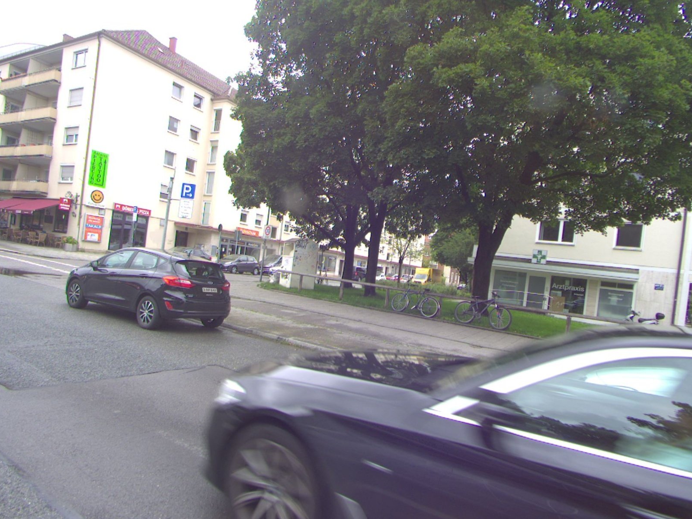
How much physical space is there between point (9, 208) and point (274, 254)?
2222cm

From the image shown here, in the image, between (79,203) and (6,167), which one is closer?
(79,203)

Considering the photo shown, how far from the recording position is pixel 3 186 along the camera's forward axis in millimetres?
36197

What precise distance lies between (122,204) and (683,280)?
120ft

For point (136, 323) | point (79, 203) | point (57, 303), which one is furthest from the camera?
point (79, 203)

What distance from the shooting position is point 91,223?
30.9m

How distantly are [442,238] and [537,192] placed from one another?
40114 mm

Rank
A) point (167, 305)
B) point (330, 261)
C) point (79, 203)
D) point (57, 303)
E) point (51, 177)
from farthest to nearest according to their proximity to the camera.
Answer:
point (330, 261)
point (51, 177)
point (79, 203)
point (57, 303)
point (167, 305)

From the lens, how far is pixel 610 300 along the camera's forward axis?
935 inches

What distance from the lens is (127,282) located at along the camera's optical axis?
841 centimetres

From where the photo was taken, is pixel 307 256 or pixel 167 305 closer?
pixel 167 305

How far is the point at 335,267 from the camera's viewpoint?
5711cm

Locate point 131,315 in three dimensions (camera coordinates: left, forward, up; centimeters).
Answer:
(458, 924, -116)

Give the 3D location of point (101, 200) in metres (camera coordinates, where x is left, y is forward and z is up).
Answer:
(17.55, 31.34, 4.05)

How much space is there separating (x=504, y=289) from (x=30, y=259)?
26.0 metres

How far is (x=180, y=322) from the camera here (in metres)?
9.31

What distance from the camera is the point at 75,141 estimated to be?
105ft

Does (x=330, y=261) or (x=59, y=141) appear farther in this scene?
(x=330, y=261)

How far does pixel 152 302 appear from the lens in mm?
7892

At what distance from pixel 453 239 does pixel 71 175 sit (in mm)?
36725

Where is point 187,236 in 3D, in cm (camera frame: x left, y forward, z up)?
(1437, 3924, 202)

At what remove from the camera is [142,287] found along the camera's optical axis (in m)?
8.06

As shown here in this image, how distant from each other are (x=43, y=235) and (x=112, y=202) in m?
4.78
